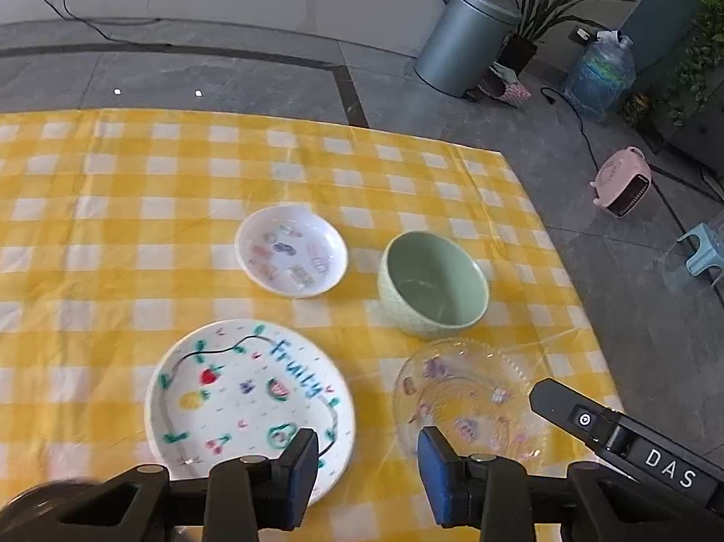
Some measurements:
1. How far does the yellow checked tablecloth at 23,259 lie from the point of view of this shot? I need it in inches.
Roughly 12.0in from the viewpoint.
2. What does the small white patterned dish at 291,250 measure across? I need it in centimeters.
I'd say 10.0cm.
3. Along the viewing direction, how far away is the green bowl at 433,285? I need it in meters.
Depth: 0.427m.
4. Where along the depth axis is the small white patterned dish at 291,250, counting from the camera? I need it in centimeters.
Roughly 40.5cm.
